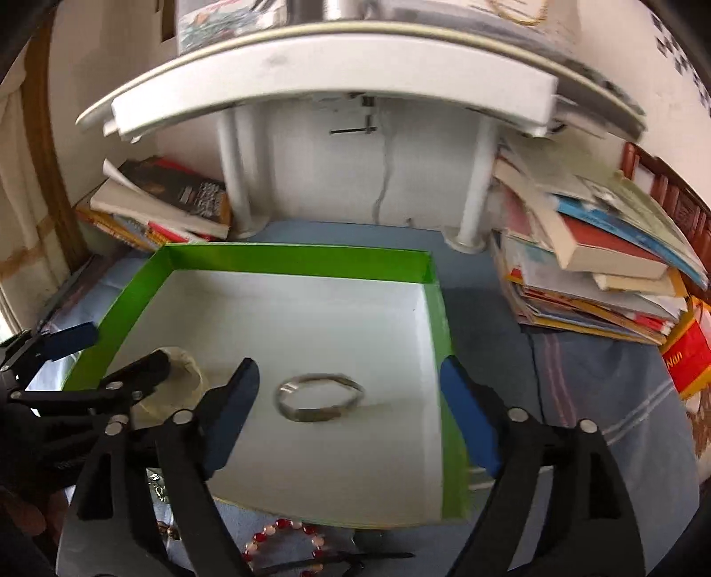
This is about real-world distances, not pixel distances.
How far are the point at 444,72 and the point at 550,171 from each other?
6.31 inches

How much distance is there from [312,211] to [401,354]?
0.309 metres

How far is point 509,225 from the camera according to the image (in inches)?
9.10

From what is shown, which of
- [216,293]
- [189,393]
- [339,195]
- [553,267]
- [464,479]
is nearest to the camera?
[464,479]

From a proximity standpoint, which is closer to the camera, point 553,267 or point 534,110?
point 534,110

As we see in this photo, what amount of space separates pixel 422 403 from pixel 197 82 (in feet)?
0.843

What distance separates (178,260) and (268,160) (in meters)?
0.234

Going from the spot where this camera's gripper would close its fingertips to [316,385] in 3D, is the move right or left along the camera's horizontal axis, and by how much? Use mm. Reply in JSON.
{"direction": "left", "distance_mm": 30}

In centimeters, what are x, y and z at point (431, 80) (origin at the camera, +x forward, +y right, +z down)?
(8.5, 3.3, -8.6)

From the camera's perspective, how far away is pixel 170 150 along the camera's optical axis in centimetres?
37.9

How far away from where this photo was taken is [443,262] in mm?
346

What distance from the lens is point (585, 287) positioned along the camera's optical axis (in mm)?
186

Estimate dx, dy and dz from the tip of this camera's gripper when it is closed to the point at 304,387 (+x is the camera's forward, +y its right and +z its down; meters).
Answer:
(0.081, -0.039, 0.044)

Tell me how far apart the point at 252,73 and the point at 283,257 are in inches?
6.72

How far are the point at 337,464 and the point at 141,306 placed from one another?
229mm

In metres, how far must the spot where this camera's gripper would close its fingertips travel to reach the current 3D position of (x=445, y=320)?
0.074

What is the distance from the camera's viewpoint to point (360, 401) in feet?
0.661

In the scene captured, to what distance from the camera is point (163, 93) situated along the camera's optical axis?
92 mm

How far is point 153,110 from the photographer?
98 millimetres

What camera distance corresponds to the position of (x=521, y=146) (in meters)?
0.218

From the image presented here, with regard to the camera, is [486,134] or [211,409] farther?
[486,134]

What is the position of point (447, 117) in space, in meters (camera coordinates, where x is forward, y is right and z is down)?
(0.313, 0.135, -0.240)

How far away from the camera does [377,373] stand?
0.219m

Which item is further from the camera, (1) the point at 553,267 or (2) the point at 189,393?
(1) the point at 553,267

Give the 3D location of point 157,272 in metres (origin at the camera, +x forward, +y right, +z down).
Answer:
(0.235, -0.204, -0.017)

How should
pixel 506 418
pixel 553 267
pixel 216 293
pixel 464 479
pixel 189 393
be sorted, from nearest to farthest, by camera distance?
pixel 506 418 < pixel 464 479 < pixel 189 393 < pixel 553 267 < pixel 216 293

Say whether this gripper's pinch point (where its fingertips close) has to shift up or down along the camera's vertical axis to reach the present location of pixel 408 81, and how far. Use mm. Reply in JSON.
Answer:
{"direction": "up", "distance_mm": 122}
